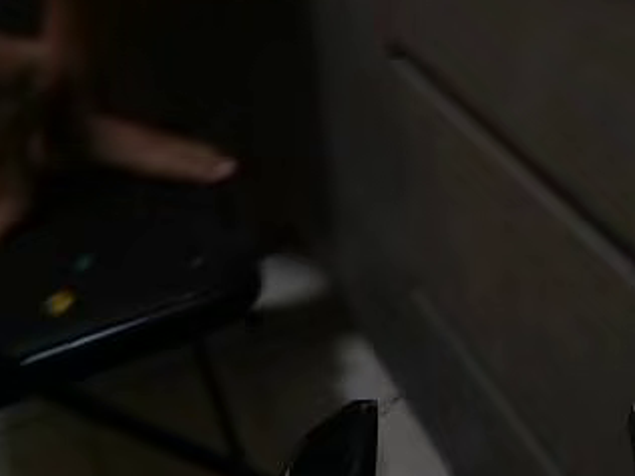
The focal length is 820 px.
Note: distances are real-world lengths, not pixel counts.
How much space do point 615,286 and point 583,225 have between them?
4.0 centimetres

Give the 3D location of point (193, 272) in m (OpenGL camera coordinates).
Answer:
(-0.115, -0.033, -0.796)

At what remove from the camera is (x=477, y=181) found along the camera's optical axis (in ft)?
1.892

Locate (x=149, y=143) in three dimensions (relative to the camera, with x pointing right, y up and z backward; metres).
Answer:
(-0.177, 0.101, -0.922)

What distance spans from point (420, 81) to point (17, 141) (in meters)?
0.447

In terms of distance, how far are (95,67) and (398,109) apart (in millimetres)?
357

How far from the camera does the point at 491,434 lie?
731mm

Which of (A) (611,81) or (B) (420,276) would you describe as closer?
(A) (611,81)

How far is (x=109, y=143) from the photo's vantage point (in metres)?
0.918

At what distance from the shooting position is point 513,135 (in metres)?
0.501

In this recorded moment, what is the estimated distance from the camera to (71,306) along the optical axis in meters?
0.781

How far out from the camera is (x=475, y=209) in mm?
597

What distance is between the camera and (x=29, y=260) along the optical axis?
844 mm

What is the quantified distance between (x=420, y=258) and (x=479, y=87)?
263mm

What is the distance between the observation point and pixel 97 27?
2.804 ft

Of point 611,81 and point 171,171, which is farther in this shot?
point 171,171

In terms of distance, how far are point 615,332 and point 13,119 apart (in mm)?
638

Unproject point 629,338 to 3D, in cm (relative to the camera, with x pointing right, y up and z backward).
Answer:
(17.7, -5.6, -43.8)

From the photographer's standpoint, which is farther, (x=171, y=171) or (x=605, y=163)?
(x=171, y=171)

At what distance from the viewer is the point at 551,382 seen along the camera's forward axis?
1.828ft

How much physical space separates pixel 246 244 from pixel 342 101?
177 mm
